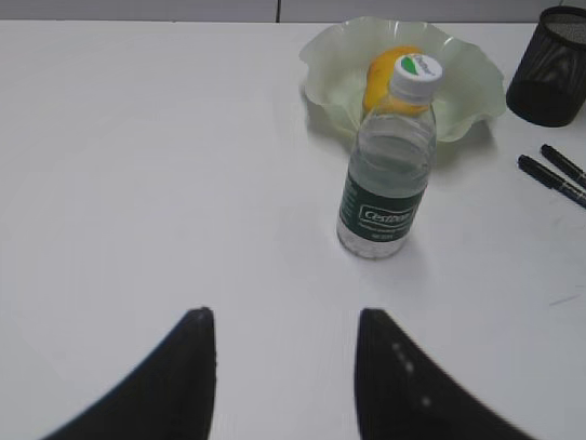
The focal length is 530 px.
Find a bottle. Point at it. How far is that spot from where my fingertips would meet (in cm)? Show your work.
Where the fingertips would meet: pixel (284, 361), depth ≈ 12.0 cm
Bottle: pixel (394, 154), depth ≈ 36.4 cm
Forward = object depth - fingertip depth = 36.4 - 12.0 = 24.4 cm
Right of the fingertips ≈ 8.1 cm
Down from the fingertips ≈ -7.0 cm
Distance = √(forward² + right² + down²) = √(24.4² + 8.1² + (-7.0)²) = 26.6 cm
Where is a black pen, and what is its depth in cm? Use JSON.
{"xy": [528, 164], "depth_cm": 52.6}
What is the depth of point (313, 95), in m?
0.53
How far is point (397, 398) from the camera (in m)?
0.09
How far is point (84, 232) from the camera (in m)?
0.44
